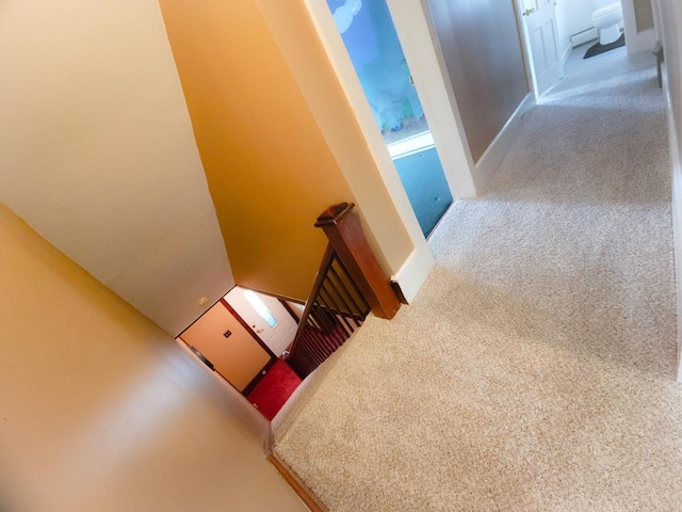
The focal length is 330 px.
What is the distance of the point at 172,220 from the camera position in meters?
2.41

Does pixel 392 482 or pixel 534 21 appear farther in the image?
pixel 534 21

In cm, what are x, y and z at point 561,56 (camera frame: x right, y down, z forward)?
(290, -264, 441)

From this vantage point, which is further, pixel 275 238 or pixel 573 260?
pixel 275 238

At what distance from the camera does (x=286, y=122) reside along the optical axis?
5.32 ft

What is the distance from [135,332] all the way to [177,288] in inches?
53.2

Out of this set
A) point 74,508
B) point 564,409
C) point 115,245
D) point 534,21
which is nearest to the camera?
point 74,508

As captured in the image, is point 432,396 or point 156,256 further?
point 156,256

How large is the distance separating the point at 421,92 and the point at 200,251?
86.8 inches

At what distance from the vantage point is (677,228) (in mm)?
1261

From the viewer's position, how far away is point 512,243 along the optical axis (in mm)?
1979

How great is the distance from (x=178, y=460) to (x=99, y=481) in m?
0.34

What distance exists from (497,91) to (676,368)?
8.42 feet

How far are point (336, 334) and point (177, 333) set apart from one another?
219 centimetres

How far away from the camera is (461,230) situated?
7.66 ft

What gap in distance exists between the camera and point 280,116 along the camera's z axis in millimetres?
1620

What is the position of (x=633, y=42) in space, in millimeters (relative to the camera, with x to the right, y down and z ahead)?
(3028, -2212, 3461)

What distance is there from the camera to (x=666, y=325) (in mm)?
1250

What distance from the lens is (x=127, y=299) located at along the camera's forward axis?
259cm

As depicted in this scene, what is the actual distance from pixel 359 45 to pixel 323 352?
3682 millimetres

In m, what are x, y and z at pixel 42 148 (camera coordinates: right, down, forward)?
(-1.32, -0.47, 1.48)

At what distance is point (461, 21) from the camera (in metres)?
2.46

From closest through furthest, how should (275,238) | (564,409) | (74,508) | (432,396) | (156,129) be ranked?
(74,508) → (564,409) → (432,396) → (156,129) → (275,238)
